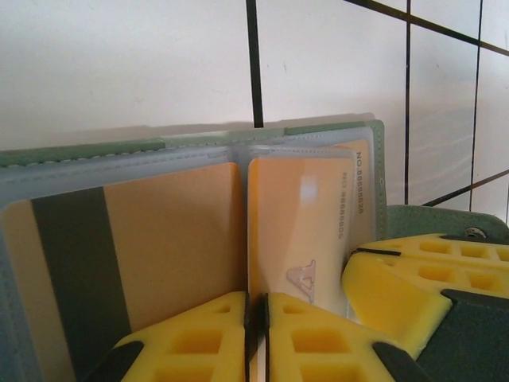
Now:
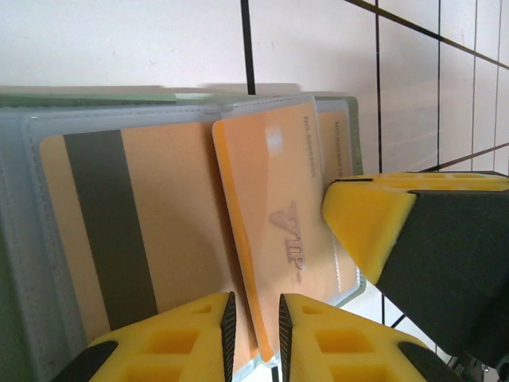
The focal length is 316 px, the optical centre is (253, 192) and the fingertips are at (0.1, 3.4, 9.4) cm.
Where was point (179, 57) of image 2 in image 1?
[171, 91]
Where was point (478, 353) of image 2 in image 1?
out of view
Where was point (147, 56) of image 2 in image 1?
[132, 94]
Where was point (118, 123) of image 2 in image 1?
[101, 179]
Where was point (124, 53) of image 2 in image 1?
[104, 93]
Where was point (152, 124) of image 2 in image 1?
[140, 175]
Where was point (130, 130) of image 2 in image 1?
[115, 185]
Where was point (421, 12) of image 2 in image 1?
[459, 16]
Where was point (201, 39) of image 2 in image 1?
[199, 67]
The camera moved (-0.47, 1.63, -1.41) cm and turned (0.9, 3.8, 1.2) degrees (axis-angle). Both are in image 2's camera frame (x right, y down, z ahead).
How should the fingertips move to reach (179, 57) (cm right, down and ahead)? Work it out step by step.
In image 1: (171, 91)
Lens distortion: small
Without the rotation = (171, 91) rotated by (-0.9, -3.8, -1.2) degrees = (147, 96)
Parallax in y = 96 − 57 = 39 px
Pixels from centre = 96 − 192 = -96 px
Depth = (focal length × move down − pixels from centre × move ahead) ÷ parallax = (316 × 1.63 − (-96) × (-1.41)) ÷ 39 = (515.08 − 135.36) ÷ 39 = 379.72 ÷ 39 = 9.7 cm
Right of the camera = (x − centre x) × depth ÷ focal length = (179 − 253) × 9.7 ÷ 316 = -2.3 cm
Down from the camera = (y − centre y) × depth ÷ focal length = (57 − 192) × 9.7 ÷ 316 = -4.1 cm
Offset = (right, down, depth) − fingertips = (-2.3, -4.1, 9.7) − (0.1, 3.4, 9.4) = (-2.4, -7.5, 0.3) cm
Would the fingertips close on that exact spot? no
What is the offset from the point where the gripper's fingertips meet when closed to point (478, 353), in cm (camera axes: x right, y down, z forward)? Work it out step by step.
In image 1: out of view, so can't triangulate
Depth by eye ≈ 10.3 cm
Right of the camera = (x − centre x) × depth ÷ focal length = (478 − 253) × 10.3 ÷ 316 = 7.3 cm
Down from the camera = (y − centre y) × depth ÷ focal length = (353 − 192) × 10.3 ÷ 316 = 5.2 cm
Offset = (right, down, depth) − fingertips = (7.3, 5.2, 10.3) − (0.1, 3.4, 9.4) = (7.2, 1.8, 0.9) cm
Would the fingertips close on that exact spot? no
